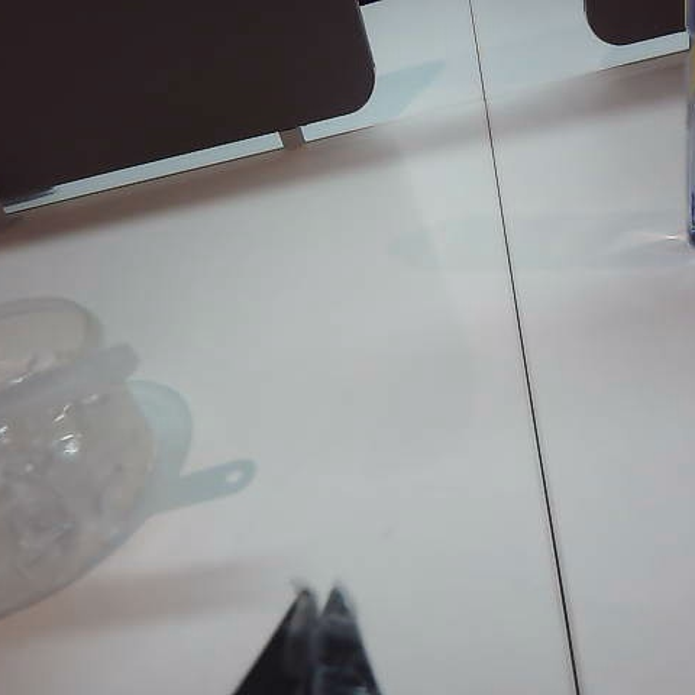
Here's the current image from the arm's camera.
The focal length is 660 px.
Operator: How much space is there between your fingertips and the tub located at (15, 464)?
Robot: ~24.0cm
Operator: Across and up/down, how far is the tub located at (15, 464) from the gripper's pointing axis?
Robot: left 15.2cm, down 11.0cm
